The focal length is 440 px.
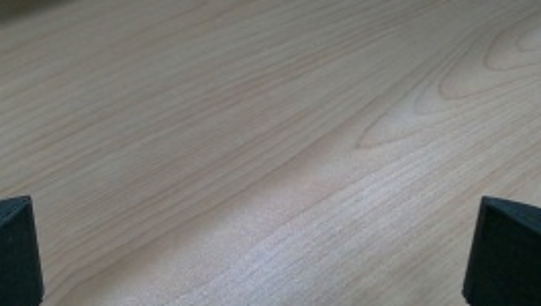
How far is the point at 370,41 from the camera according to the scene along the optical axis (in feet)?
0.709

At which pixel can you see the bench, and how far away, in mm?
(264, 127), 174 mm

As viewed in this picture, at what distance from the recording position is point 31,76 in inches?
7.74

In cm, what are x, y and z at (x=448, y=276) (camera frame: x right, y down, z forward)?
(4.9, 3.5, 13.1)

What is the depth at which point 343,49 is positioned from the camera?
0.212 m

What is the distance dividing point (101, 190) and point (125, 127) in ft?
0.110

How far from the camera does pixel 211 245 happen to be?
0.135 meters

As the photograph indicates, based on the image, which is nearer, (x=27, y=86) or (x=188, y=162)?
(x=188, y=162)

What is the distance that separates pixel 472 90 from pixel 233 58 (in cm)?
10.0

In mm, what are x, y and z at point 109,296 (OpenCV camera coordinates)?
(-47, 42, 121)

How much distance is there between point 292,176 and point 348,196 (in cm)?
2.0

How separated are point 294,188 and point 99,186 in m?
0.069

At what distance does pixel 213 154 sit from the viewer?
163mm

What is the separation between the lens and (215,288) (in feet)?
0.409

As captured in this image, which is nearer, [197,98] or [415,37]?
[197,98]

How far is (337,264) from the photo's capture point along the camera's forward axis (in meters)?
0.132

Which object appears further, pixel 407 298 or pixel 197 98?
pixel 197 98

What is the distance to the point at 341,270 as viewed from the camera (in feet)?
0.430
